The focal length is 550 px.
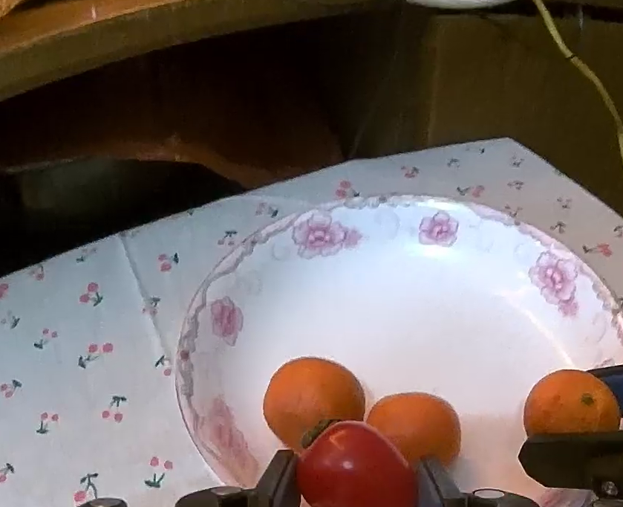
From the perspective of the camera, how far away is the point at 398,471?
0.452 feet

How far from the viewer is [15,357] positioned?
251 millimetres

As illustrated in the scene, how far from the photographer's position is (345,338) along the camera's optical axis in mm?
241

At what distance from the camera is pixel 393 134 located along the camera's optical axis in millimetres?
425

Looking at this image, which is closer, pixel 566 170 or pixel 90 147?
pixel 90 147

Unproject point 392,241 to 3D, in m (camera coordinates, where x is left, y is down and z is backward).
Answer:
(-0.040, -0.006, -0.274)

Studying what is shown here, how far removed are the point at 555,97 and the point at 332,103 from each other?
204mm

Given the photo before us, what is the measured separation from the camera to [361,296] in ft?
0.848

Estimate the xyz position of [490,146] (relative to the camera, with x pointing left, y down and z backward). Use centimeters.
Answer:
(-12.8, -8.1, -38.5)

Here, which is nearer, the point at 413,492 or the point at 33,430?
the point at 413,492

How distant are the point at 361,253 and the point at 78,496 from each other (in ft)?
0.564

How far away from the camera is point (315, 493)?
137 mm

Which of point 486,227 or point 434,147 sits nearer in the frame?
point 486,227

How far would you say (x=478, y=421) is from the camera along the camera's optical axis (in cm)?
20.4

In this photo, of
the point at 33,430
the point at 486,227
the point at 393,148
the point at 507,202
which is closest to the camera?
the point at 33,430

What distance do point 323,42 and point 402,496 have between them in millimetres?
440

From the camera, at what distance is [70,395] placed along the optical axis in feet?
0.763

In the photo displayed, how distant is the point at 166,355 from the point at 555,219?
0.774ft

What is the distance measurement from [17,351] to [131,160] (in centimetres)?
16.0

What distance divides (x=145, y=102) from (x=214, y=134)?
0.055 m

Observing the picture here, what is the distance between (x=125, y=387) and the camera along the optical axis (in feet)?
0.771

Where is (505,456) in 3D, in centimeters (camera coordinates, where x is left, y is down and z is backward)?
(-7.3, 7.6, -19.1)

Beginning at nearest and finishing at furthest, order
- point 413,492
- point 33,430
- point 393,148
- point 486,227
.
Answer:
1. point 413,492
2. point 33,430
3. point 486,227
4. point 393,148
